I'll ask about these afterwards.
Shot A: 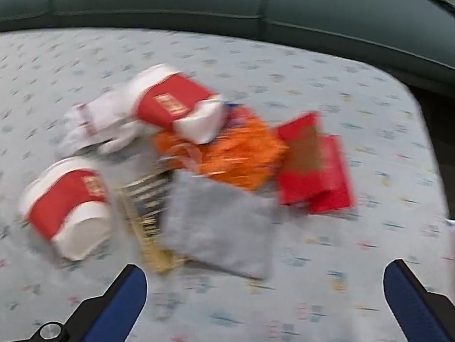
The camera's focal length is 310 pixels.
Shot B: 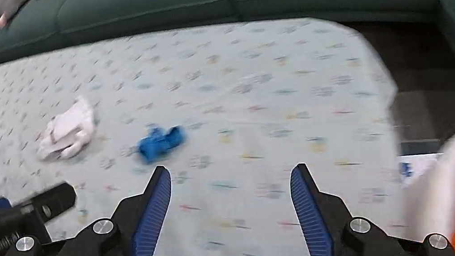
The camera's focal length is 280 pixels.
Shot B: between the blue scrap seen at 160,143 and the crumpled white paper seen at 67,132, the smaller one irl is the blue scrap.
